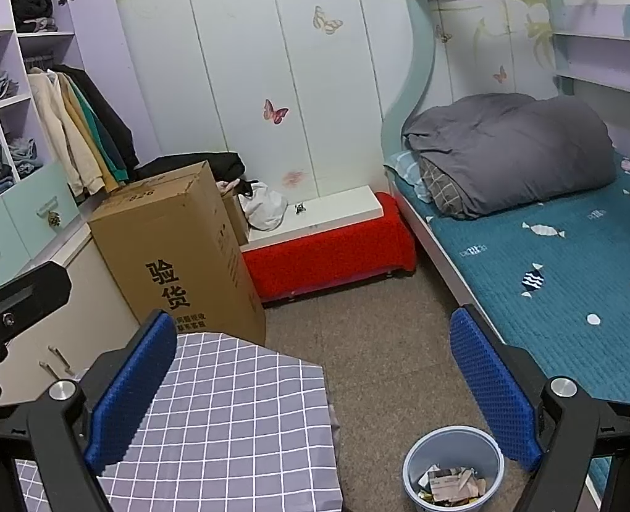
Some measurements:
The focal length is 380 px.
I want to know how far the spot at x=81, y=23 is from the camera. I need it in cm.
132.9 centimeters

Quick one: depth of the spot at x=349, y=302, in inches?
71.8 inches

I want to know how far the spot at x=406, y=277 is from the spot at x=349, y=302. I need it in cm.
31.8 centimeters

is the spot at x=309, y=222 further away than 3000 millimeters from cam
no

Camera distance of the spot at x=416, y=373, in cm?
136.4 centimeters

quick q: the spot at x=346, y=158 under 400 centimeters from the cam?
yes

